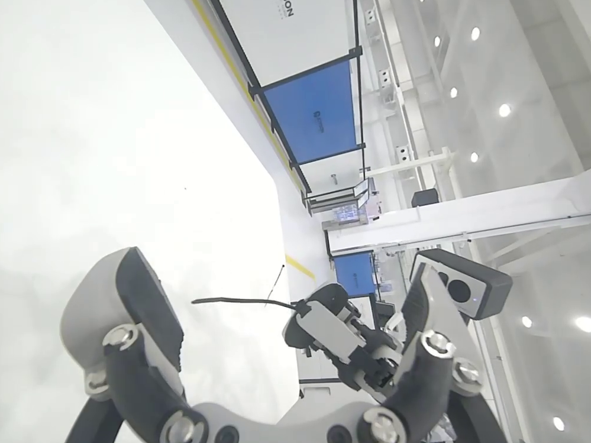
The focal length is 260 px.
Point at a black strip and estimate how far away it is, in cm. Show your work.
Location: (357, 51)
Edges: (253, 93), (362, 49)
Size in pixels = √((362 - 253)² + (93 - 49)²) = 118 px
Actual size ≈ 81.5 cm
Depth = focal length · actual size / size in pixels = 260 · 81.5 / 118 = 179.6 cm
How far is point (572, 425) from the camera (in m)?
2.975
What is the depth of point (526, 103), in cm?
307.3
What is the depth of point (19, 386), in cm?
15.5
